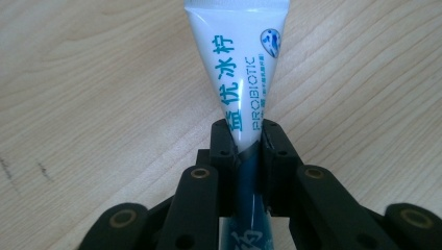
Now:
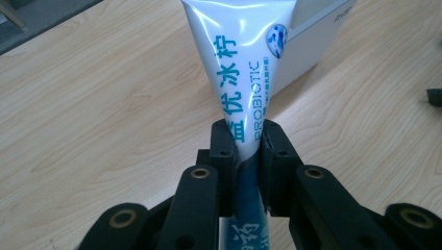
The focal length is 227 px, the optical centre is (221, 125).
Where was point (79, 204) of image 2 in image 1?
[28, 91]
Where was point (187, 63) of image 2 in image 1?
out of view
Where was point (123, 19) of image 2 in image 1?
out of view
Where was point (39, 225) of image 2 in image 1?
out of view
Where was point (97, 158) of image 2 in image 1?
[48, 22]
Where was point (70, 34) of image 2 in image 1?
out of view
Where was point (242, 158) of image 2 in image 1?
moved
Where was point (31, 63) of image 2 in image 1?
out of view
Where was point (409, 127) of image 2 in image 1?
out of view
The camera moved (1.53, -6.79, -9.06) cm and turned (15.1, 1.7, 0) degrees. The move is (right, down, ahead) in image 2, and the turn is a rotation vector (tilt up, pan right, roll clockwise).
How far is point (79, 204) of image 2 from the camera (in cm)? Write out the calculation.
In image 1: (28, 91)
Lens distortion: small
Corrected for the turn = (28, 91) rotated by (-15.1, -1.7, 0) degrees = (17, 151)
Shift in x = 17 - 79 = -62 px
Pixels from centre = 17 - 221 = -204 px
Depth = (focal length × move right - pixels from centre × move ahead) / shift = (227 × 1.53 - (-204) × (-9.06)) / (-62) = (347.31 - 1848.24) / (-62) = -1500.93 / (-62) = 24.2 cm
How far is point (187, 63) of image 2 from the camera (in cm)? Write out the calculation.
In image 1: out of view, so can't triangulate
Estimated depth ≈ 29.8 cm
